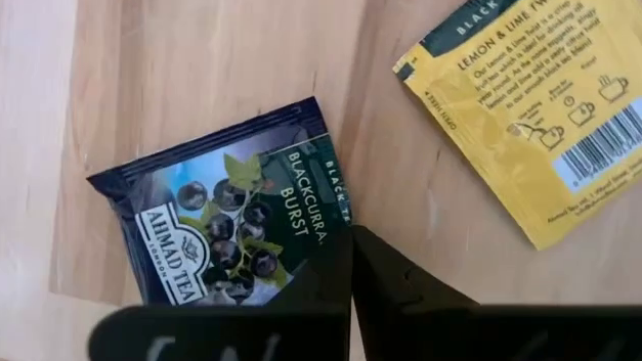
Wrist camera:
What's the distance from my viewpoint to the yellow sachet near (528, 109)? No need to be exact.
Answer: 90 mm
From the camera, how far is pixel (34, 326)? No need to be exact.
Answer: 112 mm
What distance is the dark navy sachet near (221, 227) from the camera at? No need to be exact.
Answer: 99 mm
